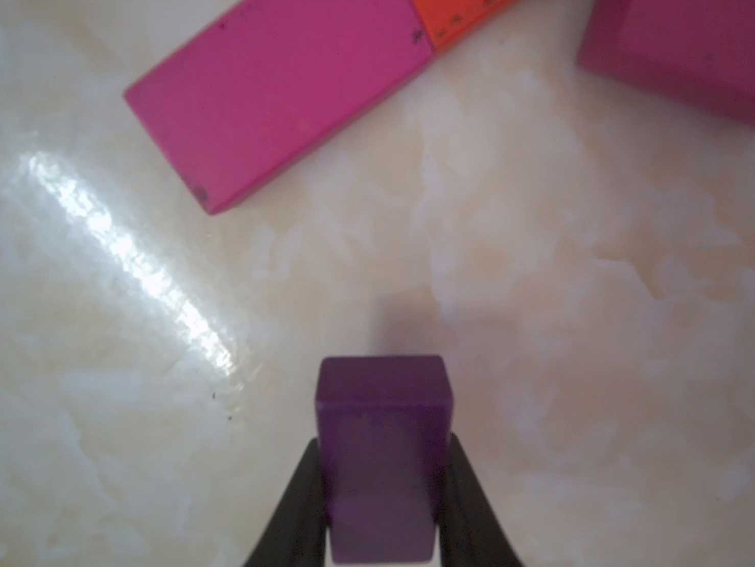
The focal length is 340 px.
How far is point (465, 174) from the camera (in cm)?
9.4
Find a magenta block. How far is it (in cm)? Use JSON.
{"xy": [323, 41], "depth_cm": 7.3}
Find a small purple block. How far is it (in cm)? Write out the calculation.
Position in the image: (384, 399)
Opposite edges: (320, 460), (446, 458)
Span in the image = sqrt((446 - 320)**2 + (460 - 458)**2) = 126 px
Physical span ~ 2.7 cm
Depth = focal length * physical span / span in the image = 340 * 2.7 / 126 = 7.3 cm
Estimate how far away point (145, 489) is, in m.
0.112
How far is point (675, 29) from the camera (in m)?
0.076
